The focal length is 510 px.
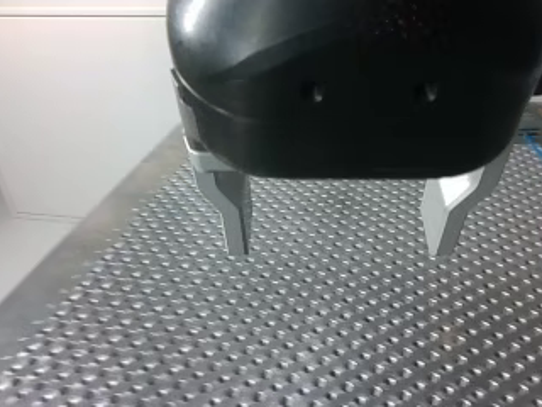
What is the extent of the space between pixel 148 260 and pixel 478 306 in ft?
1.010

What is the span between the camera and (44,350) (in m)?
0.415

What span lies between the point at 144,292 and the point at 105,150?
128.4cm

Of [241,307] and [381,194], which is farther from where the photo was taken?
[381,194]

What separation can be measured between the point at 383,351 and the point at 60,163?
157.7 centimetres

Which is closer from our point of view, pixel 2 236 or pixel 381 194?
pixel 381 194

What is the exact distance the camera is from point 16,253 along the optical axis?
69.30 inches

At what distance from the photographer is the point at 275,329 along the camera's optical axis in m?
0.417

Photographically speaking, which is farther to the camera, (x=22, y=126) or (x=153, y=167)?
(x=22, y=126)

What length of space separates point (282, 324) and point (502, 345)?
173mm

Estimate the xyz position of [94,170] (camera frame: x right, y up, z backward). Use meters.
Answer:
(-0.575, 0.107, -1.722)

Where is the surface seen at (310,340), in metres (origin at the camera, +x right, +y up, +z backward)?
(0.032, -0.108, -0.404)

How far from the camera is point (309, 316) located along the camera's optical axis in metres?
0.427

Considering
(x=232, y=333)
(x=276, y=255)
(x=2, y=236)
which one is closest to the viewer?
(x=232, y=333)

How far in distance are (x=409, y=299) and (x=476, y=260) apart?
0.087 meters

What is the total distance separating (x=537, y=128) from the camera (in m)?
0.402

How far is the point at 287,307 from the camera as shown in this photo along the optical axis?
1.437 feet

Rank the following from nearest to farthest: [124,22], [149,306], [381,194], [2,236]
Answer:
[149,306] < [381,194] < [124,22] < [2,236]

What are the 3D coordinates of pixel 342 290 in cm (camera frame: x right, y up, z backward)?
(6.4, -7.7, -45.1)

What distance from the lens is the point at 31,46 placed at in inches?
60.14

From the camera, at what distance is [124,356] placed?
0.404 m

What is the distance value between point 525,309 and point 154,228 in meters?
0.369

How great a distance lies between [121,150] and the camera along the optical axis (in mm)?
1651
